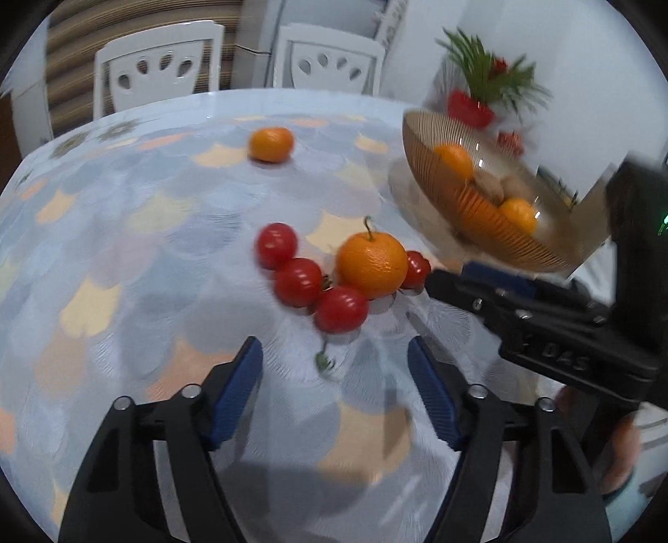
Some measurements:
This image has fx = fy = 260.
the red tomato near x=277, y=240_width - 2.7 centimeters.
